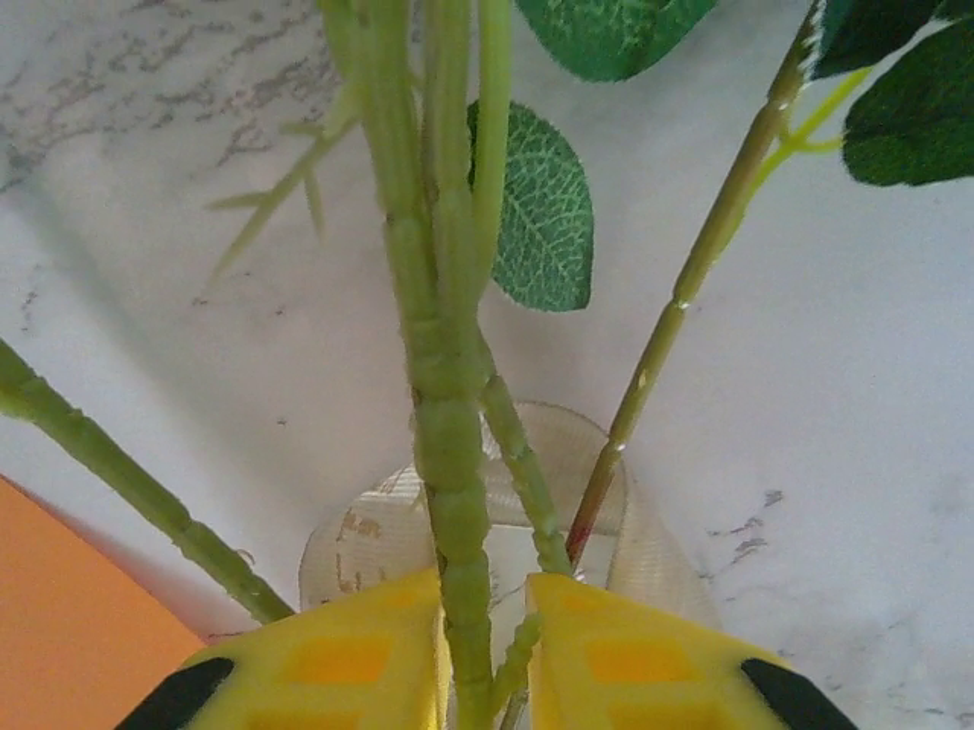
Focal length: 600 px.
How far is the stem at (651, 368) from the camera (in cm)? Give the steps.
Real size ~ 8.9 cm
Endpoints: (567, 545), (806, 45)
Size in the image = sqrt((806 - 567)**2 + (545 - 45)**2) = 554 px
Depth = focal length * real size / size in the image = 600 * 8.9 / 554 = 9.6 cm
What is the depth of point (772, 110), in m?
0.092
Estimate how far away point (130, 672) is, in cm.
10.6
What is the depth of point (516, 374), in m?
0.099
